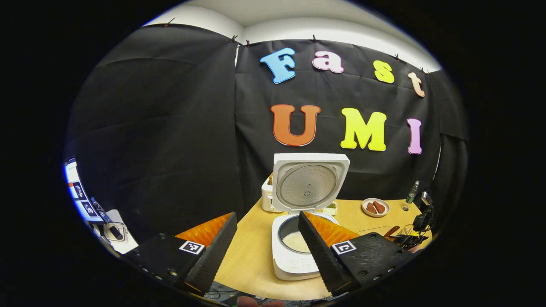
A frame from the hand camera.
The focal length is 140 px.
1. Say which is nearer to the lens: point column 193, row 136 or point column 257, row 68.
point column 193, row 136
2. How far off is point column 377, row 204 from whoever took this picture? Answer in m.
0.577
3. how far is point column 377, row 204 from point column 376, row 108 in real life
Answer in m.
0.691
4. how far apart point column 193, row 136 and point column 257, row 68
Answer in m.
0.690
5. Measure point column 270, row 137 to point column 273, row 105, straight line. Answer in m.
0.244
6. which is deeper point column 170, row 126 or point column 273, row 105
point column 273, row 105
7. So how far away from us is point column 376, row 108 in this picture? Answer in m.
0.654
